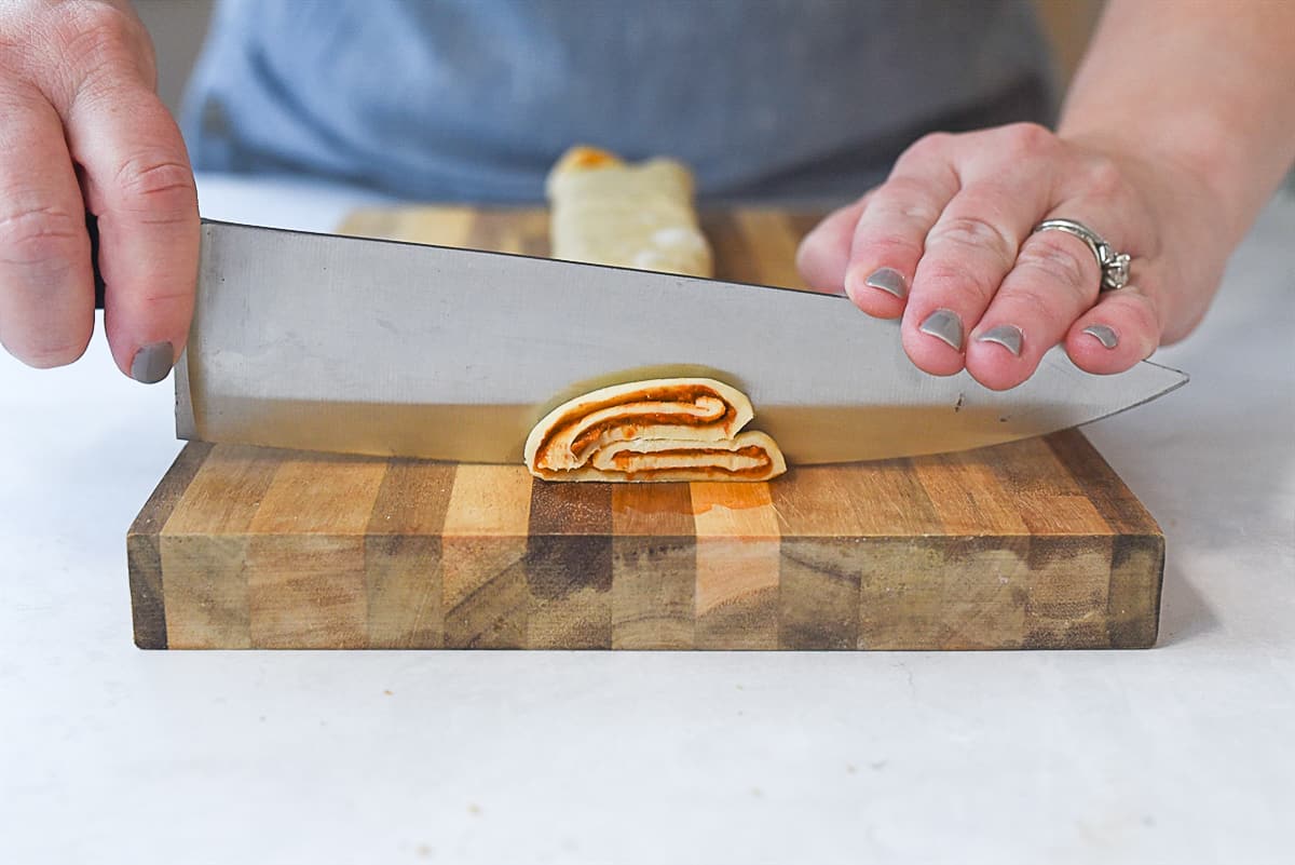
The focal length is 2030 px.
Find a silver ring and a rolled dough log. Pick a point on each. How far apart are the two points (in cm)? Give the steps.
Silver ring: at (1100, 252), depth ≈ 43.0 cm
Rolled dough log: at (654, 435), depth ≈ 40.4 cm
Gap in the image plane ≈ 10.2 cm
Depth gap = 43.0 − 40.4 = 2.6 cm
Straight-line distance = √(gap in the image plane² + depth gap²) = √(10.2² + 2.6²) = 10.5 cm
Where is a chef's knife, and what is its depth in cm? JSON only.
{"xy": [564, 345], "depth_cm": 41.0}
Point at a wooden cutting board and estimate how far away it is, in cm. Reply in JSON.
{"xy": [641, 543], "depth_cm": 38.1}
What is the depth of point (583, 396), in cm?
41.2
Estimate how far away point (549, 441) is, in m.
0.405
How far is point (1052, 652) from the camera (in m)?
0.386
